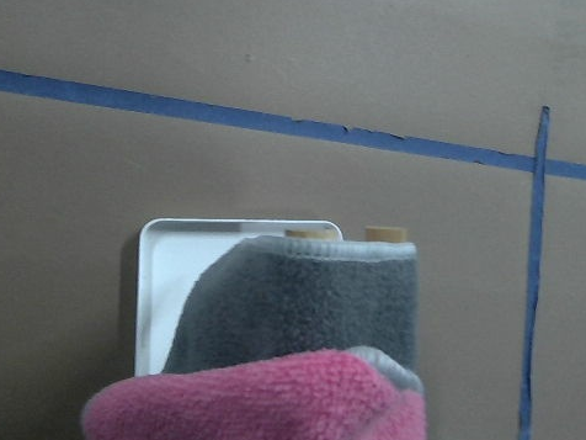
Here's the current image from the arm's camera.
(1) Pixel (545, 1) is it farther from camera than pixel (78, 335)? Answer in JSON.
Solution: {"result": true}
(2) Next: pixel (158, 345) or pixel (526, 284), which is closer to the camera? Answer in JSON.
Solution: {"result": "pixel (158, 345)"}
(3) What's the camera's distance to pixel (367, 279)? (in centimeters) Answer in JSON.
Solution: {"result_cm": 17.6}
